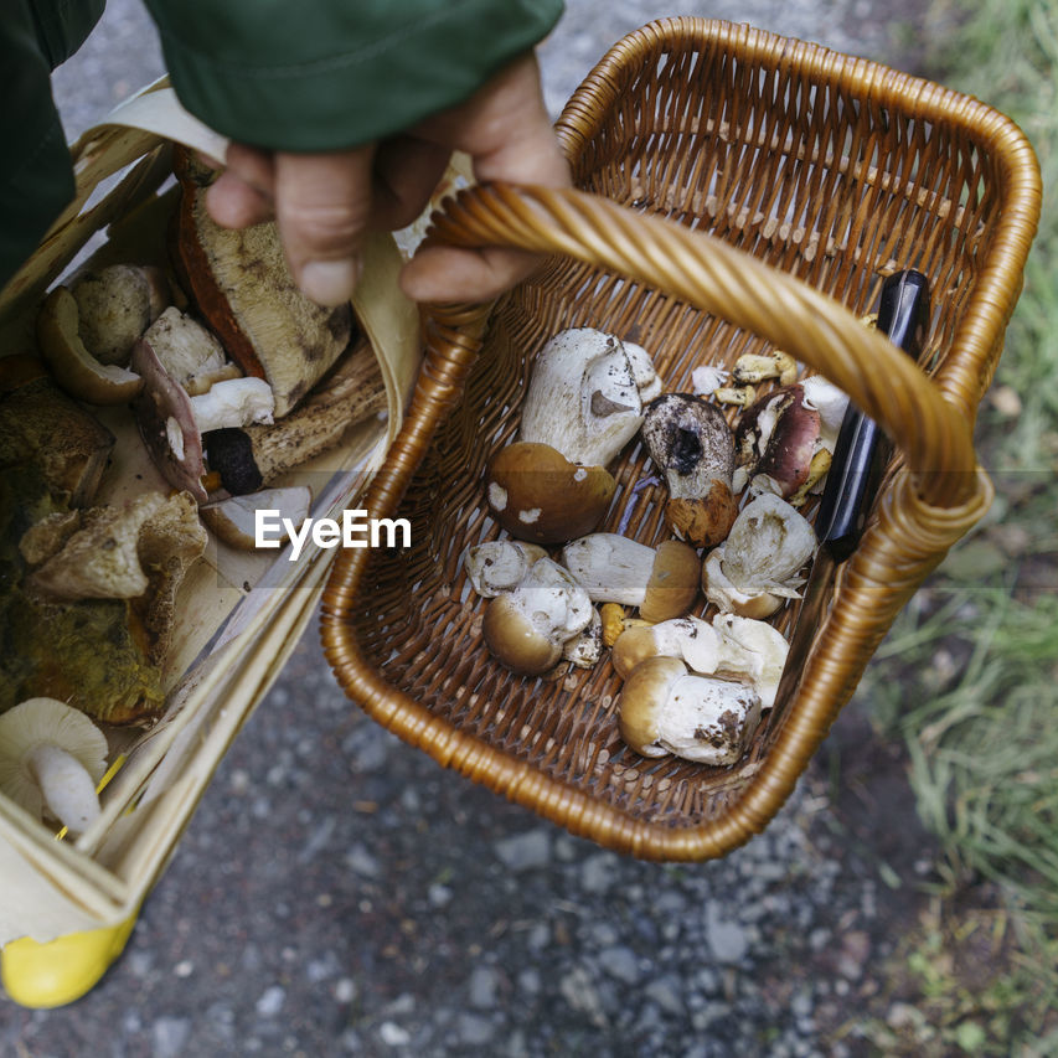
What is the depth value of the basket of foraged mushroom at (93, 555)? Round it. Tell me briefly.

Somewhere near 50 centimeters.

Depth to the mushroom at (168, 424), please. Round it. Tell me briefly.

Roughly 56 centimeters.

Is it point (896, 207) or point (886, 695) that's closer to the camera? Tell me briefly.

Point (896, 207), it seems.

